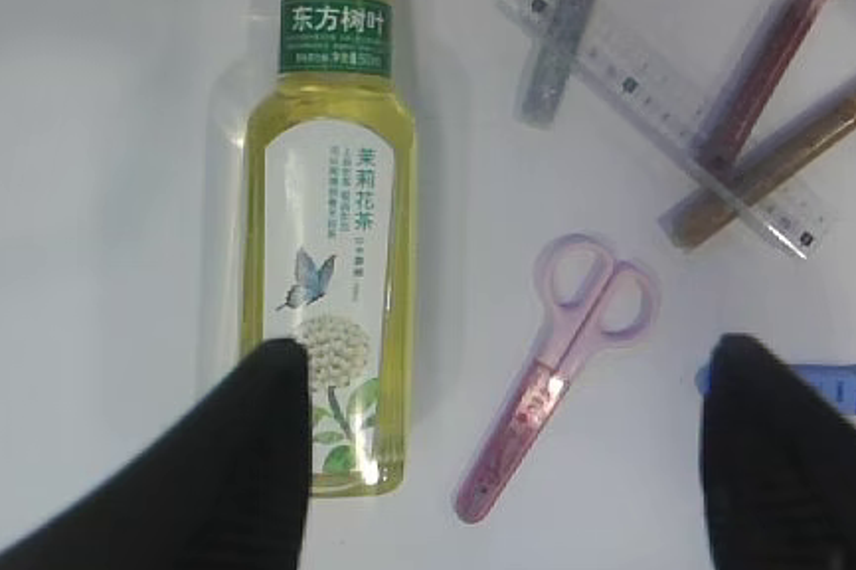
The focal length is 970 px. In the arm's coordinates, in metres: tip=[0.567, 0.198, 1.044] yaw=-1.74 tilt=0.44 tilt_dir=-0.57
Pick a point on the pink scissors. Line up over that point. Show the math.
Pink scissors: at (576, 333)
Going straight down, the gripper lands at: (386, 271)
Error right in the image: about 0.083 m
Error up in the image: about -0.031 m
Image right, in the arm's axes = (cos(yaw), sin(yaw)) = (cos(-1.74), sin(-1.74)) = (-0.168, -0.986)
Image up, in the arm's axes = (-sin(yaw), cos(yaw)) = (0.986, -0.168)
Move = error right * image right + error up * image up = 0.083 * (-0.168, -0.986) + (-0.031) * (0.986, -0.168) = (-0.045, -0.077) m
Target = tip + move = (0.567, 0.198) + (-0.045, -0.077) = (0.522, 0.121) m
Distance to move = sqrt((-0.045)^2 + (-0.077)^2) = 0.089 m
Already lined up (within 0.02 m)? 0.089 >= 0.02, so no
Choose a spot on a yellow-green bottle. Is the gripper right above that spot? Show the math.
Yellow-green bottle: at (329, 141)
Going straight down, the gripper lands at: (386, 271)
Error right in the image: about -0.020 m
Error up in the image: about 0.044 m
Image right, in the arm's axes = (cos(yaw), sin(yaw)) = (cos(-1.74), sin(-1.74)) = (-0.168, -0.986)
Image up, in the arm's axes = (-sin(yaw), cos(yaw)) = (0.986, -0.168)
Move = error right * image right + error up * image up = -0.020 * (-0.168, -0.986) + 0.044 * (0.986, -0.168) = (0.047, 0.012) m
Target = tip + move = (0.567, 0.198) + (0.047, 0.012) = (0.614, 0.210) m
Distance to move = sqrt(0.047^2 + 0.012^2) = 0.049 m
Lined up (within 0.02 m)? 0.049 >= 0.02, so no
